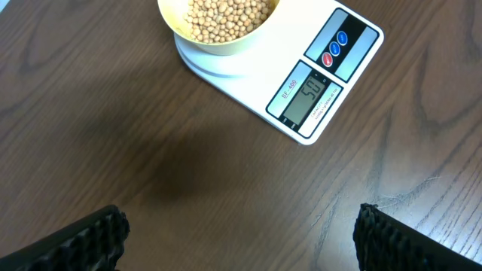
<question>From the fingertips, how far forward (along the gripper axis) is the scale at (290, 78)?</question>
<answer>188 millimeters</answer>
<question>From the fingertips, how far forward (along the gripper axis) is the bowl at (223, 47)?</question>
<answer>163 millimeters</answer>
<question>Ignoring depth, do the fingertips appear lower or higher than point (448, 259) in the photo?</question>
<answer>higher</answer>
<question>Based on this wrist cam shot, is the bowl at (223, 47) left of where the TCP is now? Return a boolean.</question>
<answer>true</answer>
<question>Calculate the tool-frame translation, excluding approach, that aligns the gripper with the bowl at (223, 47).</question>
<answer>17 millimeters left, 47 millimeters up</answer>
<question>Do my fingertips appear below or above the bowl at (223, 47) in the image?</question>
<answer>below</answer>
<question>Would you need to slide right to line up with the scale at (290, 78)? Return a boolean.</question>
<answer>true</answer>
